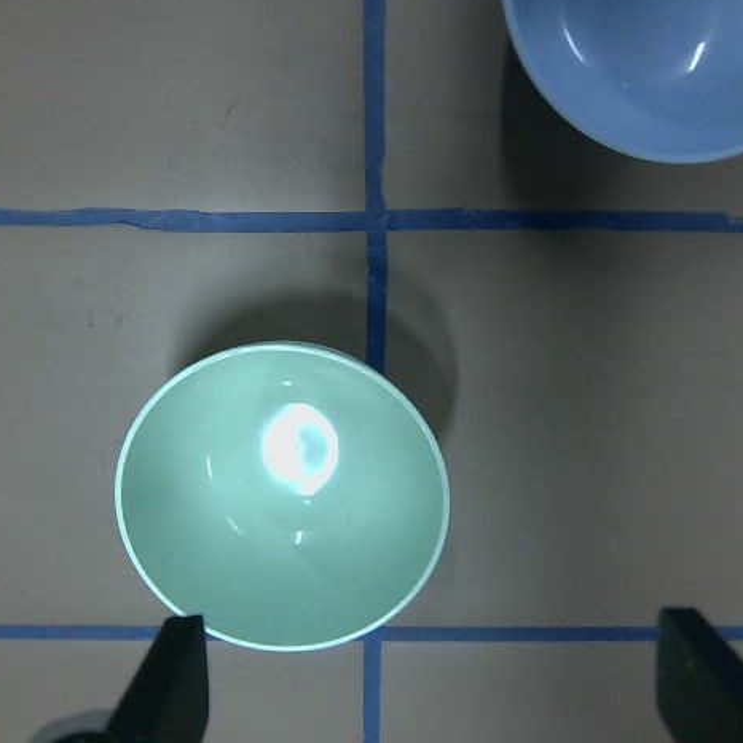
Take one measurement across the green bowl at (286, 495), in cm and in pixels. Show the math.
Real span ≈ 14.8 cm
Opposite edges: (115, 496), (448, 496)
Span in the image = 448 - 115 = 333 px
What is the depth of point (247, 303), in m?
0.379
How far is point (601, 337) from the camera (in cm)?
38.5
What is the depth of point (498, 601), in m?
0.428
